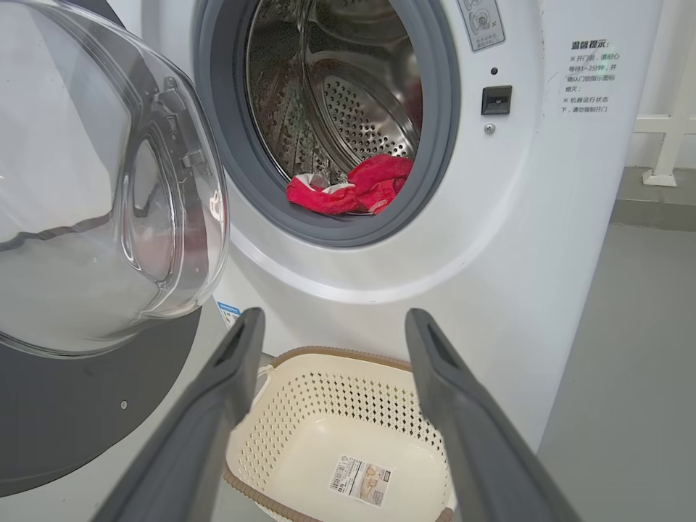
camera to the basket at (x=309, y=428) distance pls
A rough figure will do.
58cm

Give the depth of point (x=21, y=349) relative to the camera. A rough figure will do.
22cm

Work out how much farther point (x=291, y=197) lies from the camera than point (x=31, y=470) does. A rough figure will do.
31cm

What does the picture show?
It shows a white washing machine with its clear door open, some red cloth in the metal drum, and a cream basket on the floor between two gripper fingers.

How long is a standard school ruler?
About 30 centimetres

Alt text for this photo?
A gripper reaches towards an open front-loading washing machine with red fabric inside and a basket below.

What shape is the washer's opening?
The washer's opening is round.

